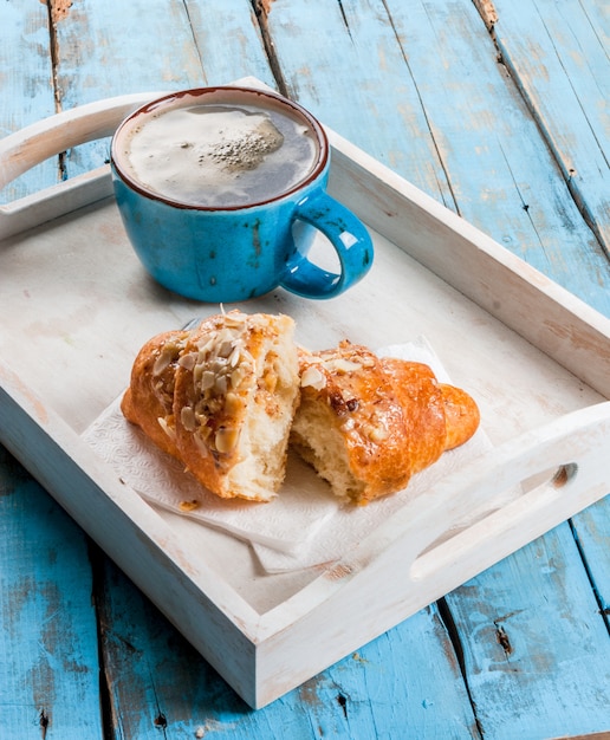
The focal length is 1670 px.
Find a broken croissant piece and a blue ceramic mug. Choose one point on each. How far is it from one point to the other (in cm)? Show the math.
Broken croissant piece: at (220, 401), depth: about 67.2 cm
Blue ceramic mug: at (234, 198), depth: about 75.9 cm
Difference across the image: about 9.1 cm
Depth difference = 75.9 - 67.2 = 8.7 cm
Straight-line distance = sqrt(difference across the image^2 + depth difference^2) = sqrt(9.1^2 + 8.7^2) = 12.6 cm
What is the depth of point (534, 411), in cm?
75.7
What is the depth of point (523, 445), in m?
0.641
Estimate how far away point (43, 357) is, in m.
0.780
